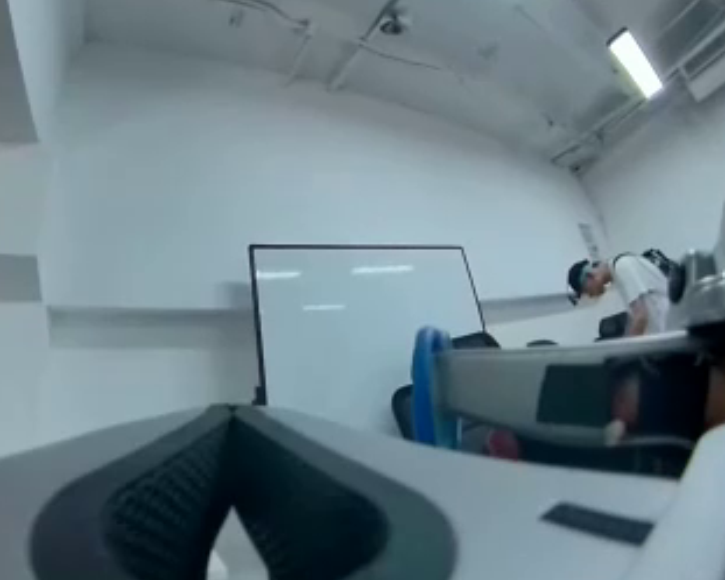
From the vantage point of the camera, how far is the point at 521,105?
127.81 inches

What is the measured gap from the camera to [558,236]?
3.718m

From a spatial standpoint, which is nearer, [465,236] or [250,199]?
[250,199]

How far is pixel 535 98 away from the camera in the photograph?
3600 millimetres

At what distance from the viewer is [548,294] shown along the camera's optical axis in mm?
3148

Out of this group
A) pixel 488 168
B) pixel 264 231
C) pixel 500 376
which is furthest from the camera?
pixel 488 168

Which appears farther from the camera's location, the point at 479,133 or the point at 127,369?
the point at 479,133

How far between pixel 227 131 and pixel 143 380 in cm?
139.5

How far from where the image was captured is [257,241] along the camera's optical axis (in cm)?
162.7

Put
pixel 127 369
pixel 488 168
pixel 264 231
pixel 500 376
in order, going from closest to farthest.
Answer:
pixel 500 376
pixel 127 369
pixel 264 231
pixel 488 168

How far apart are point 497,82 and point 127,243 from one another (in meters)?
3.469

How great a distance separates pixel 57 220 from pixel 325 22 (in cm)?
199.5

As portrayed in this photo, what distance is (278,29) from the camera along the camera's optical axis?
1.809 metres

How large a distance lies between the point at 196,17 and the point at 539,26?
2.888m

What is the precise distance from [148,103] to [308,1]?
1.318m

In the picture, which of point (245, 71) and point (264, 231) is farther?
point (245, 71)

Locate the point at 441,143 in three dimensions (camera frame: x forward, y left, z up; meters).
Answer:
(2.988, -0.733, 1.229)

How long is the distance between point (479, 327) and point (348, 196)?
103.0cm

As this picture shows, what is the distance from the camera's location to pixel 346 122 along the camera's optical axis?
2357 millimetres

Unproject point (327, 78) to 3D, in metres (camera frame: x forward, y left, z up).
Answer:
(2.356, 0.178, 1.567)

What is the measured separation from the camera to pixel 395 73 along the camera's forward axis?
2.472 meters

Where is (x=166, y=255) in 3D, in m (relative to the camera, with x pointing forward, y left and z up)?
(1.335, 0.823, 0.134)

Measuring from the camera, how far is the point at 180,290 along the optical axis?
1330 millimetres
